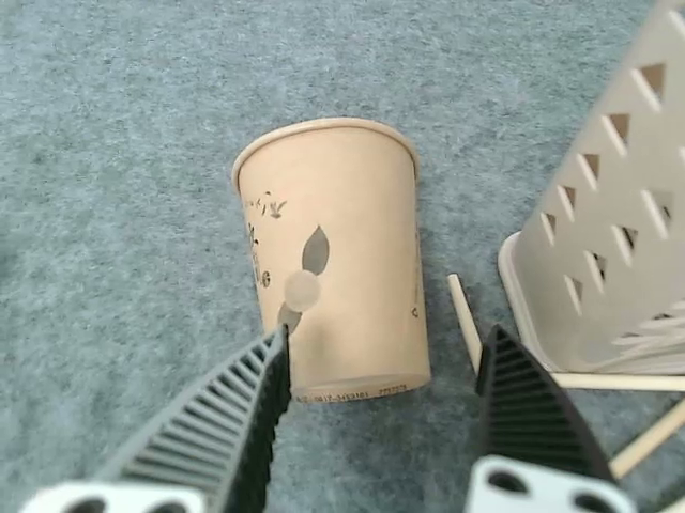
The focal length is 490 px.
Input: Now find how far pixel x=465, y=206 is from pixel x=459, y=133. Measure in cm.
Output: ~4.1 cm.
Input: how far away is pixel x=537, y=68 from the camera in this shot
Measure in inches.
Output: ~10.3 in.
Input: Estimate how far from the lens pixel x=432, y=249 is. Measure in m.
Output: ~0.225 m.
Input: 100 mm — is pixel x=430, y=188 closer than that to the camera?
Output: Nope.
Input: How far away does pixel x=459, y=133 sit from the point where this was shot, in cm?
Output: ~24.6 cm.
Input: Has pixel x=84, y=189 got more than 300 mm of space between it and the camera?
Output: Nope.
